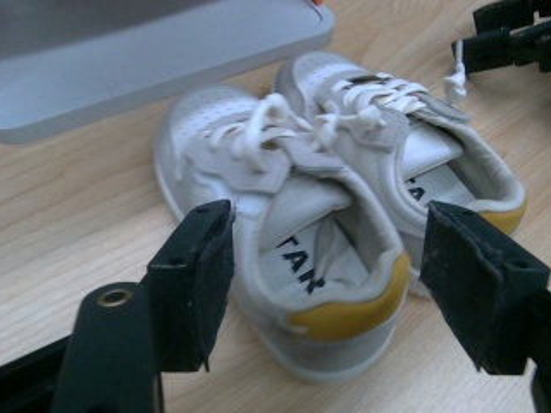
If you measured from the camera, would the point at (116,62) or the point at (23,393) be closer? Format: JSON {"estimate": "point at (23,393)"}
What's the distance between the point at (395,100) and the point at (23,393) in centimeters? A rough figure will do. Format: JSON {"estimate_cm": 16}
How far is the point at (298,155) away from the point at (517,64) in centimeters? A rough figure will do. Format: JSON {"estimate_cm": 20}
